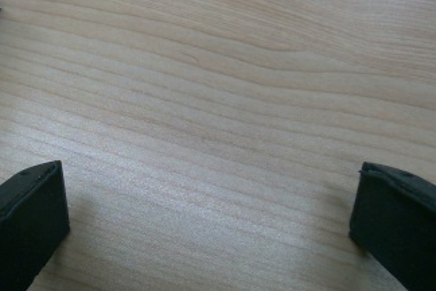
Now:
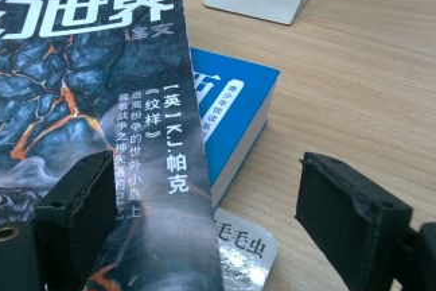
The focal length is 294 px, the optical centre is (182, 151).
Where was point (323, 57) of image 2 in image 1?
out of view
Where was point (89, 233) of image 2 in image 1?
on the gripper
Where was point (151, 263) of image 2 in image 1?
out of view
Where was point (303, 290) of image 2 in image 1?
hidden
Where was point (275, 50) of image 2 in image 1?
out of view
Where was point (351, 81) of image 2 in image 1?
out of view
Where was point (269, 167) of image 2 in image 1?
out of view
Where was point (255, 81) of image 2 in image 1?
out of view
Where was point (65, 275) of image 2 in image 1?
on the gripper
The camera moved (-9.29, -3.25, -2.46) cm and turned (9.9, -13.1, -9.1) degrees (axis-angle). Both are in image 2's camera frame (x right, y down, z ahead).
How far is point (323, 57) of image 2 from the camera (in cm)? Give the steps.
In image 1: out of view, so can't triangulate
Estimated depth ≈ 20.7 cm
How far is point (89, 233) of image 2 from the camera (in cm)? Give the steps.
In image 1: it moves with the camera, so can't triangulate
Estimated depth ≈ 7.2 cm
